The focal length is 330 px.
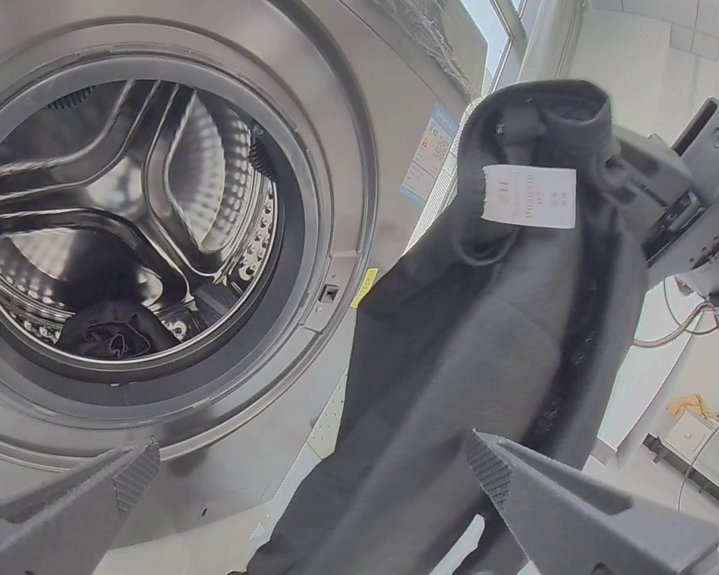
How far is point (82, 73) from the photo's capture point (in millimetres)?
123

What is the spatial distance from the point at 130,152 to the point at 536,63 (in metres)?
2.249

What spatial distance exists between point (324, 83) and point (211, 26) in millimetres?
102

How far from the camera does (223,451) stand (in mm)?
377

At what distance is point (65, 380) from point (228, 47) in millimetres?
326

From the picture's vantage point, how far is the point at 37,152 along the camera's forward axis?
0.930ft

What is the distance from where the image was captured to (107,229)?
39.8 centimetres

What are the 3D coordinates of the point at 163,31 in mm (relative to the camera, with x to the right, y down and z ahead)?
(-115, -160, 147)

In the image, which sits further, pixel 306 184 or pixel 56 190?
pixel 56 190

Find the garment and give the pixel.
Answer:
[460,360]

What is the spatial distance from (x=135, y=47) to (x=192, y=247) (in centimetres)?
43.1

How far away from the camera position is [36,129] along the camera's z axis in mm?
270

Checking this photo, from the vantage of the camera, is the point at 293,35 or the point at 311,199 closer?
the point at 293,35

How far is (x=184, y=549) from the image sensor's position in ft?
1.265

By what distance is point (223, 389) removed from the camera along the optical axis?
0.327m

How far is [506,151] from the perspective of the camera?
10.7 centimetres

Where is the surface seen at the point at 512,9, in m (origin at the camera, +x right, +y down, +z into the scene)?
(1.021, -1.687, 1.588)

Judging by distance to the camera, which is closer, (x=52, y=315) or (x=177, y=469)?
(x=177, y=469)
